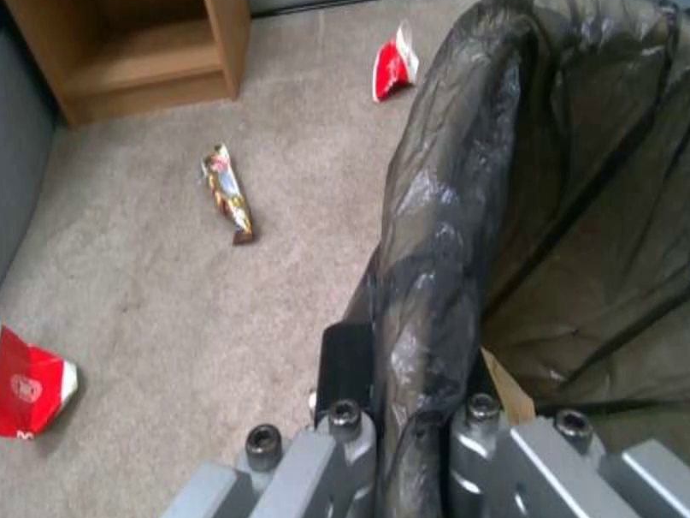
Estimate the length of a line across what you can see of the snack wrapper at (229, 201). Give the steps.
True size ≈ 17.9 cm
Edges: (212, 153), (244, 242)
Size in pixels = sqrt((244 - 212)^2 + (242 - 153)^2) = 95 px
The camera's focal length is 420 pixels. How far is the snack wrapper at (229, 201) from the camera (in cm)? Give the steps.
Distance from the camera = focal length * true size / size in pixels = 420 * 17.9 / 95 = 79.1 cm
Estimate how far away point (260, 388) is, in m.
0.583
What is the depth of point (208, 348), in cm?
62.5
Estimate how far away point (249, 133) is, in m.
0.882
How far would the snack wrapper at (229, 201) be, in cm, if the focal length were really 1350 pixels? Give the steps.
Distance from the camera = focal length * true size / size in pixels = 1350 * 17.9 / 95 = 254.4 cm
